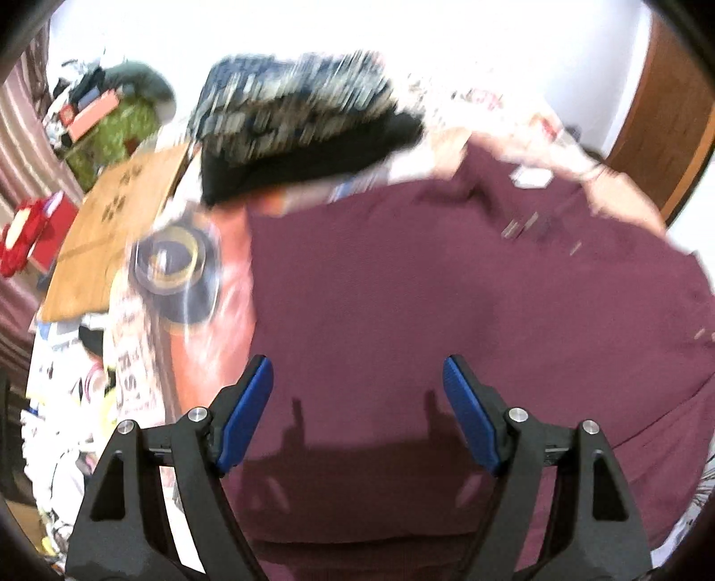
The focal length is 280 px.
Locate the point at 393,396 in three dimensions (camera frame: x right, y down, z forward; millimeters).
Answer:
(21, 65, 154)

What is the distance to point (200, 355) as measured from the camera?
19.6 centimetres

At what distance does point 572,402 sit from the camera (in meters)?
0.12

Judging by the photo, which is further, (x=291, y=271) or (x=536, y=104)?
(x=536, y=104)

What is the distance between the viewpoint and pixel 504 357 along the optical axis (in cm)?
15.4

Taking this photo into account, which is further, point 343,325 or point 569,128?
point 569,128

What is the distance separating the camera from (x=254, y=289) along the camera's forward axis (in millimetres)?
199

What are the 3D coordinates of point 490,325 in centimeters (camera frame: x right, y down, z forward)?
(8.9, 2.5, 16.9)

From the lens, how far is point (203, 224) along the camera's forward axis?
0.24 meters

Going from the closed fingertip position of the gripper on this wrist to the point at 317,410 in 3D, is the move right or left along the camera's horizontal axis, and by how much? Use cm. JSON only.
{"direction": "left", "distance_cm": 2.5}

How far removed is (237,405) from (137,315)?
0.740 feet

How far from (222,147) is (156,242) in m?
0.12

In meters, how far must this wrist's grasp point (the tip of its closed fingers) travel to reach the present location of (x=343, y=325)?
0.05

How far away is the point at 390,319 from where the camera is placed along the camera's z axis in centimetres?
18.1

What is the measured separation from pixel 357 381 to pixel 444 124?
353 mm

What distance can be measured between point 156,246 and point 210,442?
0.25 m

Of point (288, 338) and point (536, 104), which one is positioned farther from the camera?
point (536, 104)

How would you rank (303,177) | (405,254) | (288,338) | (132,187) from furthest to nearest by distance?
(132,187) > (303,177) > (405,254) > (288,338)

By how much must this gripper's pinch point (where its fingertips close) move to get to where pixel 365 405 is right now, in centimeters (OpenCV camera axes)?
(0.4, 3.6, 2.3)

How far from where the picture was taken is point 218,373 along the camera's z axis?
19.3 cm

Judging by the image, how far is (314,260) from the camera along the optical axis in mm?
214

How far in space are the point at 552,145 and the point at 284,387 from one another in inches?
24.43

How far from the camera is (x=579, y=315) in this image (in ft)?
0.56

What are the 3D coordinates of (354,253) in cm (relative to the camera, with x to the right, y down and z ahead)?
(-0.3, -2.7, 21.6)

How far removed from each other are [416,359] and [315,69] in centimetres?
32.3

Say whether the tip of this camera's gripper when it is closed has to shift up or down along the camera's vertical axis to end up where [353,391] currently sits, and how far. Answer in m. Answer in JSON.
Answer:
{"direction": "down", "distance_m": 0.028}

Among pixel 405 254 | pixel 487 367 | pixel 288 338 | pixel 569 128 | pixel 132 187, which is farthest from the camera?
pixel 569 128
